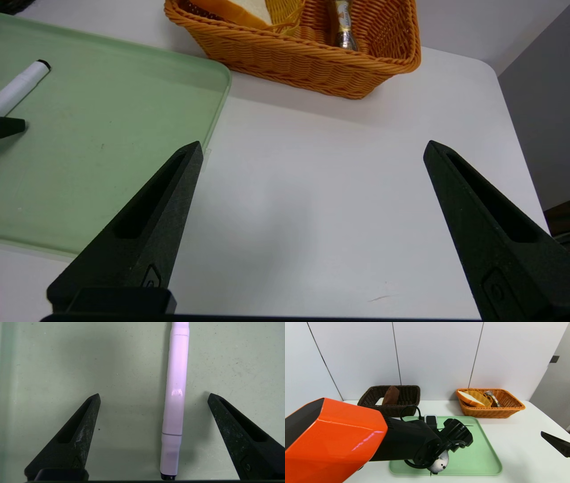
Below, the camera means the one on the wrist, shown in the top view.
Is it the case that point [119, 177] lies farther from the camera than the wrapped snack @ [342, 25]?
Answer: No
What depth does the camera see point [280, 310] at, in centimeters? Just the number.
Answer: 24.9
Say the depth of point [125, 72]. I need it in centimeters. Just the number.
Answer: 36.5
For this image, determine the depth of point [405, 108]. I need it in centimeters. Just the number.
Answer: 40.4
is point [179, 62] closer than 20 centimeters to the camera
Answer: No
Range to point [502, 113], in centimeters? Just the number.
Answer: 43.0
